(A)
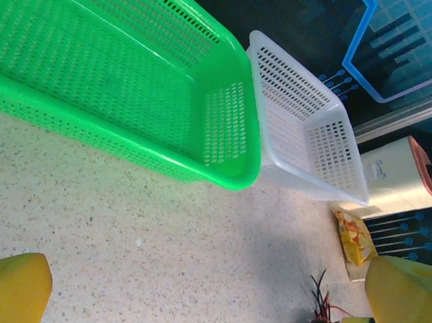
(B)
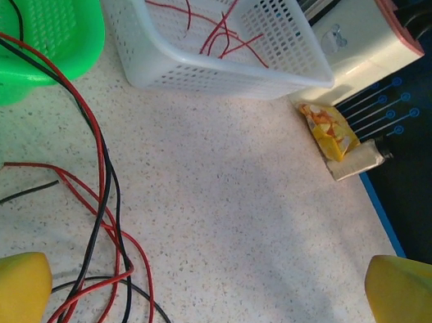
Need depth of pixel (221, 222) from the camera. Roughly 372 mm.
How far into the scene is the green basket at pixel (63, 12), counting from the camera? Somewhere near 262 mm.
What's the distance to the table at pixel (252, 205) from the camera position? Roughly 418 mm.
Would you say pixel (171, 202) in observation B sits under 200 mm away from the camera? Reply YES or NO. NO
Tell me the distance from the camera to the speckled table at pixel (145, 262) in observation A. I'd say 366 mm.
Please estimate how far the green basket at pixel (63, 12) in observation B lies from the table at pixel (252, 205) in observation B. Roughly 299 mm in a straight line.
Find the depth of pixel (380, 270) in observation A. 89 mm or so.
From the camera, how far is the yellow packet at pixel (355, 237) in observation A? I'd estimate 705 mm.
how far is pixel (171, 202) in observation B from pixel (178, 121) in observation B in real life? Somewhere around 110 mm.
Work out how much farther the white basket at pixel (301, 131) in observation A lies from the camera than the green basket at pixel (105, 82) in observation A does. 363 mm.
